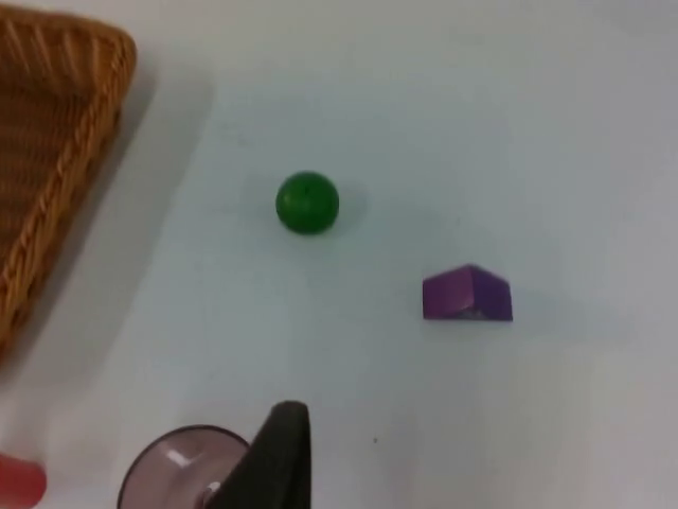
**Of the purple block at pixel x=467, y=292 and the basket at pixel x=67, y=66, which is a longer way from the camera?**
the basket

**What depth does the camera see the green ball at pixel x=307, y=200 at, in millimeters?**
around 437 mm

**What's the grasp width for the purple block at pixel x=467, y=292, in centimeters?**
around 3.4 cm

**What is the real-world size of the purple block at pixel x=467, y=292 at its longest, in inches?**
around 2.3 in

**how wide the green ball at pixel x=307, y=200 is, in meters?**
around 0.043 m

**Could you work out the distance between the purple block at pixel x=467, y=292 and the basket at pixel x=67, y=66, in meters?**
around 0.338 m

